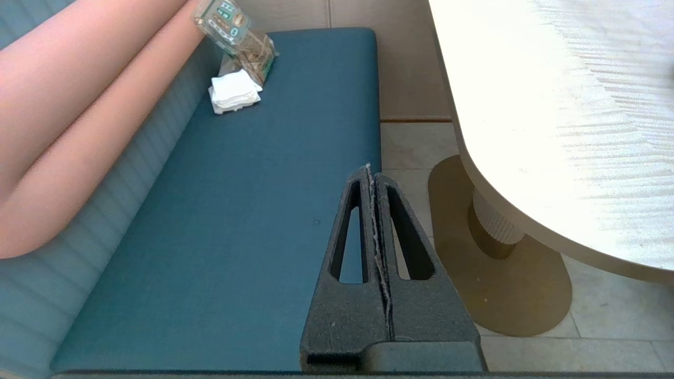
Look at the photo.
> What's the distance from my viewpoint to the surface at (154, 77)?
Around 69.6 centimeters.
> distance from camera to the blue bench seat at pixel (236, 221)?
I'd say 70.4 centimeters.
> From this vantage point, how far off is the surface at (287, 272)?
Estimated at 61.9 centimeters.
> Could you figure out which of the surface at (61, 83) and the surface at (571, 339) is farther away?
I'd go with the surface at (571, 339).
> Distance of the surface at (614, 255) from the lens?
27.2 centimeters, roughly.
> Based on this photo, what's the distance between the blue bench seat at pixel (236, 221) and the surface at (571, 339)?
It's about 93.1 centimeters.
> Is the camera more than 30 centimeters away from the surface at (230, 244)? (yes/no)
yes
